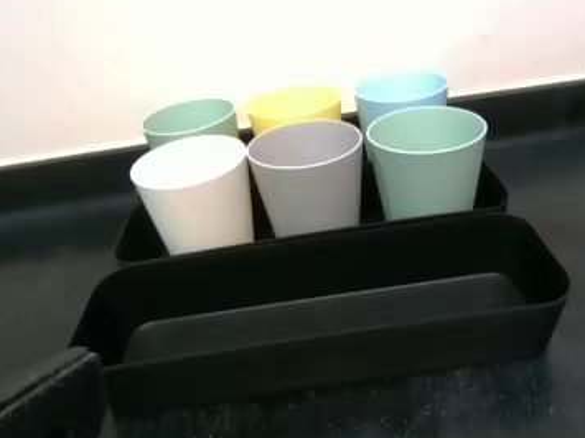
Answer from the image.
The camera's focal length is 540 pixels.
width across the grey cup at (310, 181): 68 mm.
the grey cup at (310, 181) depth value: 333 mm.
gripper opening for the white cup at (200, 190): 67 mm.
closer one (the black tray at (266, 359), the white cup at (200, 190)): The black tray.
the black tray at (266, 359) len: 267 mm.
